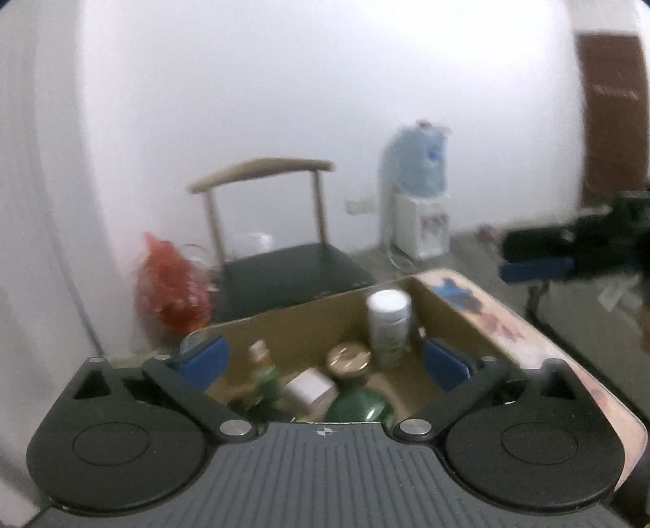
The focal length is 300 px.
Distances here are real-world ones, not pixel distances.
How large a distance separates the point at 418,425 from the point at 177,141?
5.709 ft

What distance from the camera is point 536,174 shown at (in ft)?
6.874

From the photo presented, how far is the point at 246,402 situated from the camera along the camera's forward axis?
0.385 meters

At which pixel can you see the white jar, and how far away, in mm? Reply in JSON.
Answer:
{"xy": [388, 327], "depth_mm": 394}

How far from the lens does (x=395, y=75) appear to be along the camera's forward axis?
1525mm

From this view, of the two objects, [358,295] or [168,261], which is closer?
[358,295]

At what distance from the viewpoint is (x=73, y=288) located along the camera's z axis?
100.8 cm

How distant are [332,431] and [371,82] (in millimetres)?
1852

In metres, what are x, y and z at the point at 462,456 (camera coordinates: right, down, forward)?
(0.027, 0.038, 0.049)

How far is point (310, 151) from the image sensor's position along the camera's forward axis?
1.635 metres

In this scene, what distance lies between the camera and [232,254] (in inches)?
70.26

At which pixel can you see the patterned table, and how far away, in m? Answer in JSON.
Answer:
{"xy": [540, 345], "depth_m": 0.413}

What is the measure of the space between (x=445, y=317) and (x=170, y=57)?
1.748 metres

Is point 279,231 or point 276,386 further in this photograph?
point 279,231

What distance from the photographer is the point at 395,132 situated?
1688 millimetres

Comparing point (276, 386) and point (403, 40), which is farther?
point (403, 40)

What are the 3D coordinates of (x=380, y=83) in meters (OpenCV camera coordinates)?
(0.309, -1.081, 1.534)

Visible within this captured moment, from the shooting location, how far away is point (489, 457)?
4.7 centimetres

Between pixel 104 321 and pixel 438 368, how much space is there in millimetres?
1472
